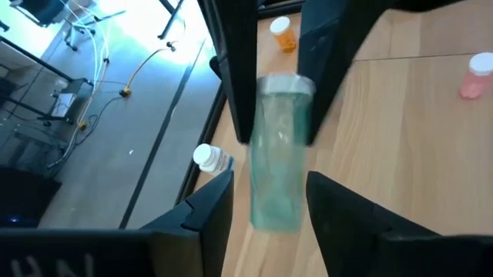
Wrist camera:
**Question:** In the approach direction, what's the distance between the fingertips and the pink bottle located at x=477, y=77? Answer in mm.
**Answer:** Around 207mm

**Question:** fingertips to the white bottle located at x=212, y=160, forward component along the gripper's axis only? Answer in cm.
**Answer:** Around 31.0cm

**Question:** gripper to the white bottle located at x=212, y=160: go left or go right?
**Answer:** Left

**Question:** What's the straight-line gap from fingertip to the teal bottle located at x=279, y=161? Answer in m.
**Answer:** Around 0.014m

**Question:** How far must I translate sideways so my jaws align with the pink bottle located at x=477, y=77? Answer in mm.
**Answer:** Right: 261mm

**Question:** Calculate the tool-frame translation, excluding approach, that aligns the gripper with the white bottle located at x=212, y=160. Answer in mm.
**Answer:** Left: 76mm, down: 129mm

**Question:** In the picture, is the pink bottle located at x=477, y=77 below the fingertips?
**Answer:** No

